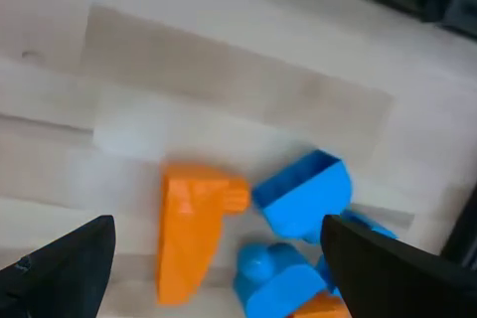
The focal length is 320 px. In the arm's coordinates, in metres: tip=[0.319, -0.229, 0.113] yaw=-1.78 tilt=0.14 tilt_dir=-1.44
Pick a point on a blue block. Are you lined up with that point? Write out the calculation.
Blue block: pixel (279, 282)
Spot straight below the gripper: (187, 148)
Offset right in the image ≈ 0.064 m
Offset up in the image ≈ -0.097 m
Image right, in the arm's axes = (cos(yaw), sin(yaw)) = (cos(-1.78), sin(-1.78)) = (-0.208, -0.978)
Image up, in the arm's axes = (-sin(yaw), cos(yaw)) = (0.978, -0.208)
Move = offset right · image right + offset up · image up = 0.064 · (-0.208, -0.978) + (-0.097) · (0.978, -0.208) = (-0.108, -0.042) m
New position = tip + move = (0.319, -0.229) + (-0.108, -0.042) = (0.211, -0.271) m
Length of the move = √((-0.108)² + (-0.042)²) = 0.116 m
Lined up (within 0.02 m)? 0.116 ≥ 0.02, so no
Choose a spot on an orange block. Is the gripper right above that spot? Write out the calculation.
Orange block: pixel (207, 194)
Spot straight below the gripper: (187, 148)
Offset right in the image ≈ 0.009 m
Offset up in the image ≈ -0.024 m
Image right, in the arm's axes = (cos(yaw), sin(yaw)) = (cos(-1.78), sin(-1.78)) = (-0.208, -0.978)
Image up, in the arm's axes = (-sin(yaw), cos(yaw)) = (0.978, -0.208)
Move = offset right · image right + offset up · image up = 0.009 · (-0.208, -0.978) + (-0.024) · (0.978, -0.208) = (-0.025, -0.004) m
New position = tip + move = (0.319, -0.229) + (-0.025, -0.004) = (0.294, -0.233) m
Length of the move = √((-0.025)² + (-0.004)²) = 0.025 m
Lined up (within 0.02 m)? 0.025 ≥ 0.02, so no
